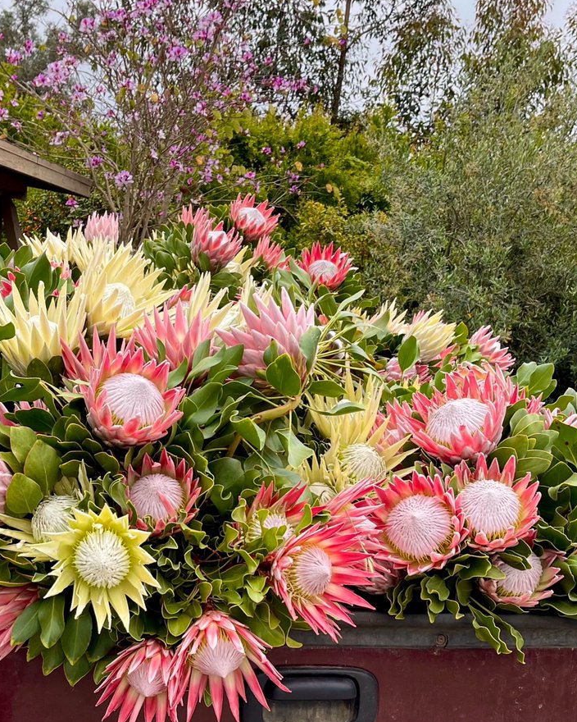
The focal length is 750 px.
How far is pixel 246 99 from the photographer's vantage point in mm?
7957

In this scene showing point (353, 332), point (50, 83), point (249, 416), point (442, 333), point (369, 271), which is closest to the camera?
point (249, 416)

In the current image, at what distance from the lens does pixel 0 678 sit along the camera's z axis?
0.96 metres

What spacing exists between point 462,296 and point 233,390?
4420 millimetres

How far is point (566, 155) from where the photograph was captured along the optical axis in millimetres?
5394

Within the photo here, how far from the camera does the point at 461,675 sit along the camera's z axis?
1.07m

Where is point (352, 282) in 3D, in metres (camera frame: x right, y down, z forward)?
(0.15, -0.19, 1.80)

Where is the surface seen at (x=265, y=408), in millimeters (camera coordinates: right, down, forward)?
(-33, 66, 1060)

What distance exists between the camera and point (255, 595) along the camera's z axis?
0.88m

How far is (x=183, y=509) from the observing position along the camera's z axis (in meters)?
0.92

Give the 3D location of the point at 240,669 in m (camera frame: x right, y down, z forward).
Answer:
(-0.06, 0.37, 0.92)

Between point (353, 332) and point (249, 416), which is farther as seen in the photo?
point (353, 332)

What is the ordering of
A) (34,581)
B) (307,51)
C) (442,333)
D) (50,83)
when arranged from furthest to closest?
(307,51), (50,83), (442,333), (34,581)

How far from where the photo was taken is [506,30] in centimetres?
850

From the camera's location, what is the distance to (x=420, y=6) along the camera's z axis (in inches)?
549

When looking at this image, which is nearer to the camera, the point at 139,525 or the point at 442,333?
the point at 139,525

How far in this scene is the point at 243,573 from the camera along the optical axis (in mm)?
905

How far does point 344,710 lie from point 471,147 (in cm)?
527

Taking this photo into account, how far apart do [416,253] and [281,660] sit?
15.7 ft

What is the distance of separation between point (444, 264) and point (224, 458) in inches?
184

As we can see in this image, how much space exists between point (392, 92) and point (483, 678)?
1338cm

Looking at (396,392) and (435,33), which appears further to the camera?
(435,33)

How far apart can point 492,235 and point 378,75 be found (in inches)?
368
